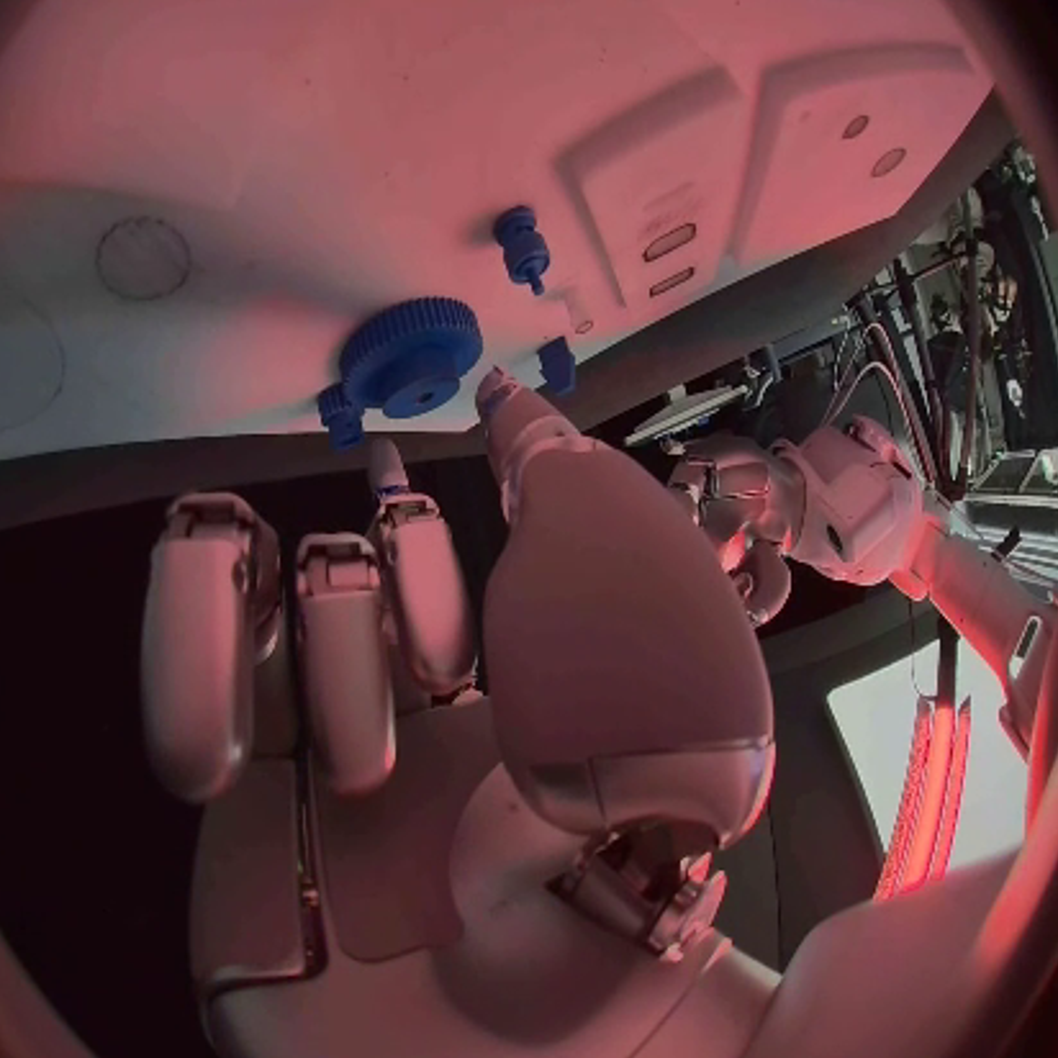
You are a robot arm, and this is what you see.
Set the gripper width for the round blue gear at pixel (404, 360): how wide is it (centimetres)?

About 5.5 centimetres.

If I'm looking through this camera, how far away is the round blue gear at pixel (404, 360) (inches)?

It's 4.9 inches away.

